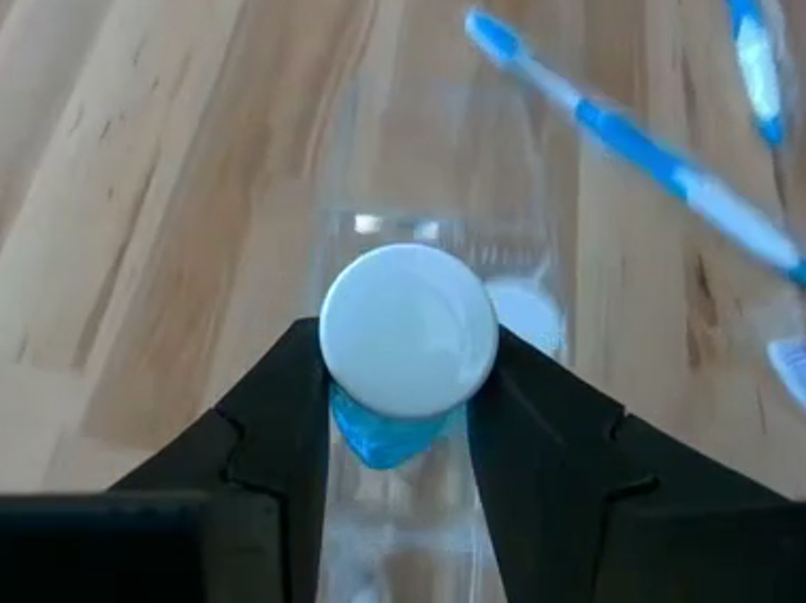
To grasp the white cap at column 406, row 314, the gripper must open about 2 cm.
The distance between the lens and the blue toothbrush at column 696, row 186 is 29 cm.
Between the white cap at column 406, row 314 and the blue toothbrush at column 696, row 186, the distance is 25 cm.
